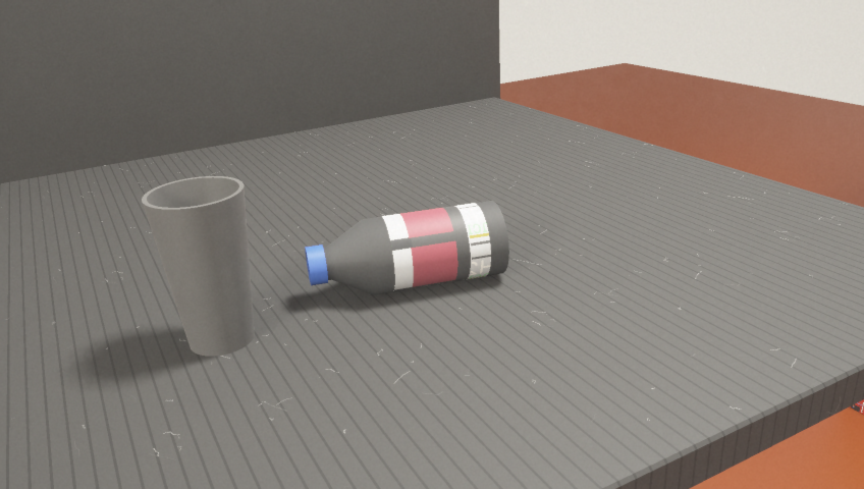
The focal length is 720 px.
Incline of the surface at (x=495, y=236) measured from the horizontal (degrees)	65°
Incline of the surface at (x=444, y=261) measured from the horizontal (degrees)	90°
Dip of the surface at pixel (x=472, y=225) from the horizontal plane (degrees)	43°
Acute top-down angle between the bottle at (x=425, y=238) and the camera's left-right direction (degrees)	15°
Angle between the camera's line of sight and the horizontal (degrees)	24°
